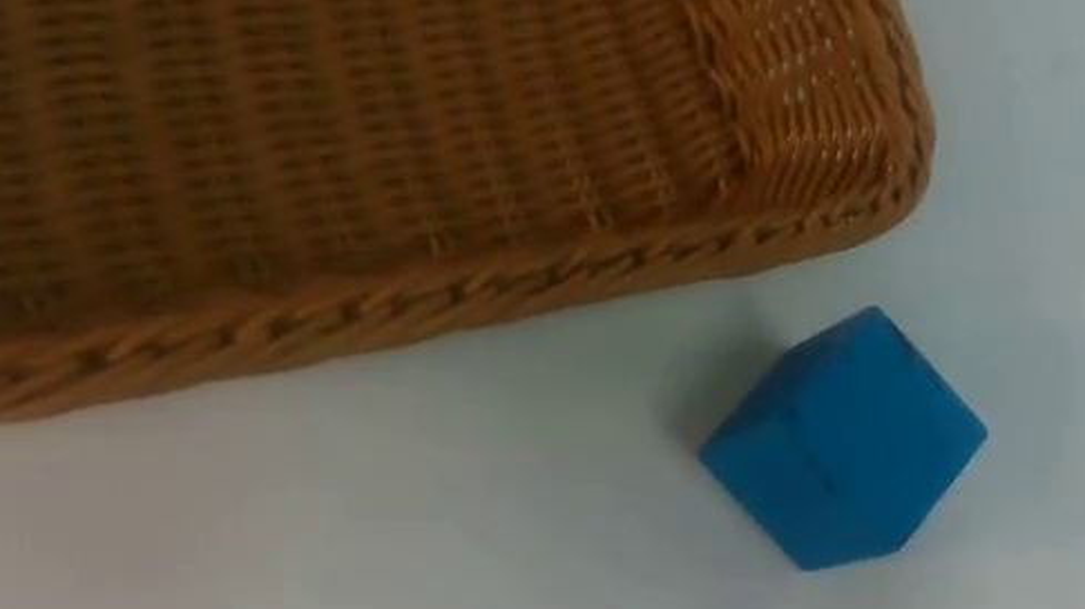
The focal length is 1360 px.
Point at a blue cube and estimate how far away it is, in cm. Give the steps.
Pixel: (847, 440)
Edges: (762, 530), (930, 363)
Size in pixels = √((930 - 762)² + (530 - 363)²) = 237 px
Real size ≈ 6.8 cm
Depth = focal length × real size / size in pixels = 1360 × 6.8 / 237 = 39.0 cm
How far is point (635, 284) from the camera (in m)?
0.328
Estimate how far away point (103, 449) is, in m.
0.325
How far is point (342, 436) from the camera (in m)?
0.350
